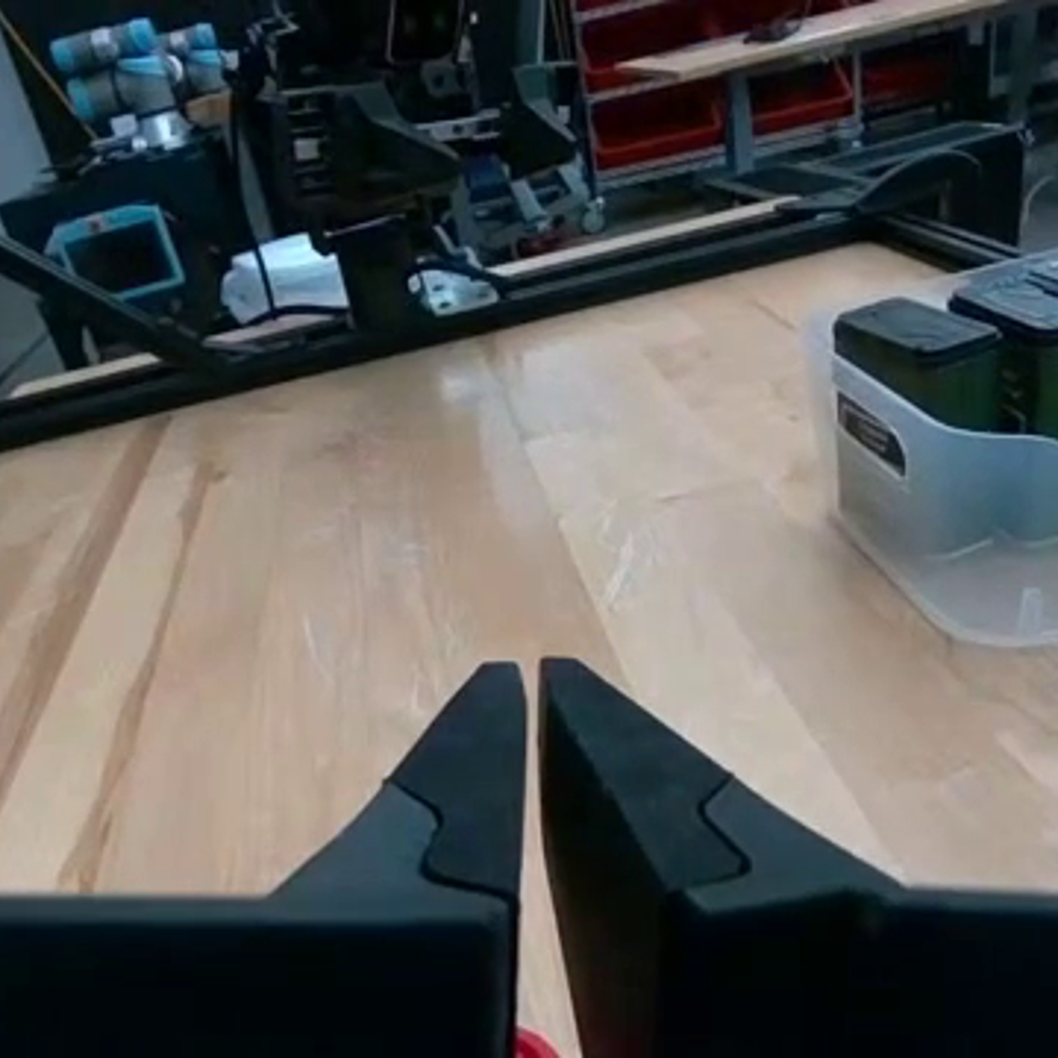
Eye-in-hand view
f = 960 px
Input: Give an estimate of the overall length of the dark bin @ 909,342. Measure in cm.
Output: about 5.8 cm
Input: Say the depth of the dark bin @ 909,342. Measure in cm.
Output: about 32.6 cm
